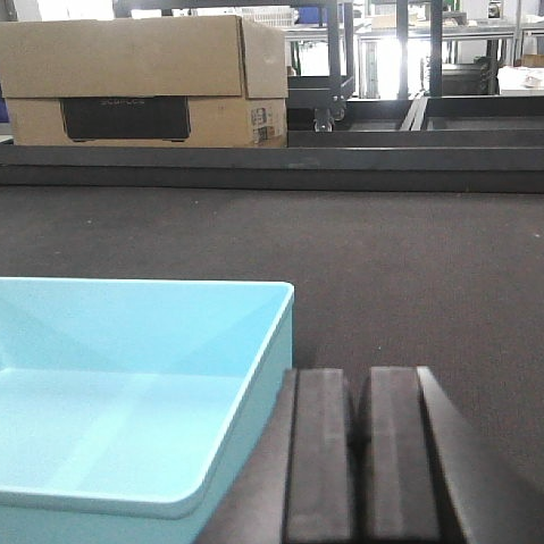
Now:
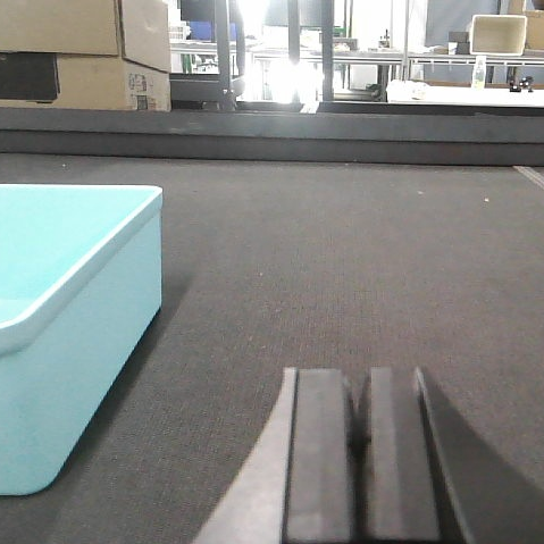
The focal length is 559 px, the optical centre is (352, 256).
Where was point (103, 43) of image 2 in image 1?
[229, 85]
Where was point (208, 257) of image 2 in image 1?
[330, 323]
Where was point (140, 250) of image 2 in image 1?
[277, 354]
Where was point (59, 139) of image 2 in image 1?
[191, 174]
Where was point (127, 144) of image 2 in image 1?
[250, 178]
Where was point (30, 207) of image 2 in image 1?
[181, 299]
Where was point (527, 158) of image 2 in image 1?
out of view
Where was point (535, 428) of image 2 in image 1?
out of view
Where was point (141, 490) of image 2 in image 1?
out of view
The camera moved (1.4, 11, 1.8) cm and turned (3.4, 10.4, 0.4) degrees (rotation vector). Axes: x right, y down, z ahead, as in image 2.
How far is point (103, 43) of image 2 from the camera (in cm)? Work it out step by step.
In image 1: (229, 85)
Lens distortion: small
With the camera's turn undone = (229, 85) rotated by (-3.4, -10.4, -0.4) degrees = (119, 113)
Parallax in y = 113 - 43 = 70 px
Pixels from centre = 113 - 256 = -143 px
Depth = (focal length · move down - pixels from centre · move ahead) / parallax = (559 · 11 - (-143) · 1.8) / 70 = (6149 - (-257.4)) / 70 = 6406.4 / 70 = 91.5 cm
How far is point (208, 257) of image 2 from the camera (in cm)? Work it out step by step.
In image 1: (330, 323)
Lens distortion: small
With the camera's turn undone = (330, 323) rotated by (-3.4, -10.4, -0.4) degrees = (226, 360)
Parallax in y = 360 - 257 = 103 px
Pixels from centre = 360 - 256 = 104 px
Depth = (focal length · move down - pixels from centre · move ahead) / parallax = (559 · 11 - 104 · 1.8) / 103 = (6149 - 187.2) / 103 = 5961.8 / 103 = 57.9 cm
